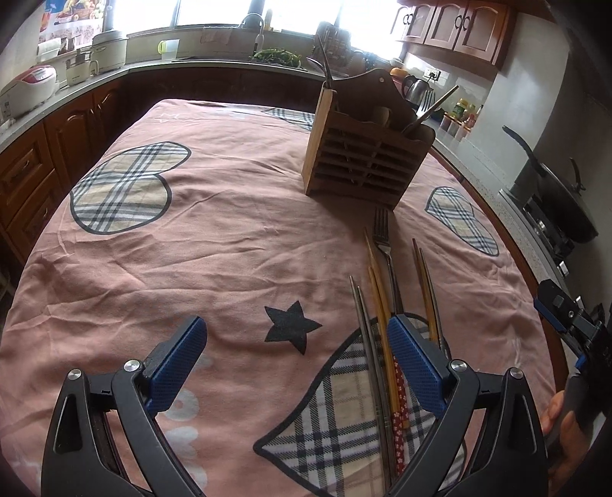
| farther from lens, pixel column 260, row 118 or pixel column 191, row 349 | Pixel column 260, row 118 |
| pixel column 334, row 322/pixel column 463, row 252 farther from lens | Pixel column 463, row 252 |
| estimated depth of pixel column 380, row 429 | 0.13 m |
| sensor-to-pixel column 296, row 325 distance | 0.18 m |
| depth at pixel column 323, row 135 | 0.24 m |
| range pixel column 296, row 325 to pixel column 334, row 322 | 0.03 m |
